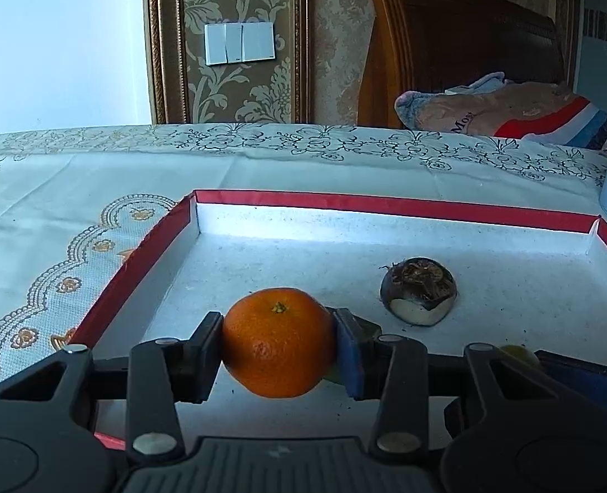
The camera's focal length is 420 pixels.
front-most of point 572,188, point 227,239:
Point 227,239.
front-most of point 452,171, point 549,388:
Point 549,388.
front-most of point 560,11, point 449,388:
Point 449,388.
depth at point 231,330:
5.3 inches.
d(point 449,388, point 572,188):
17.0 inches.
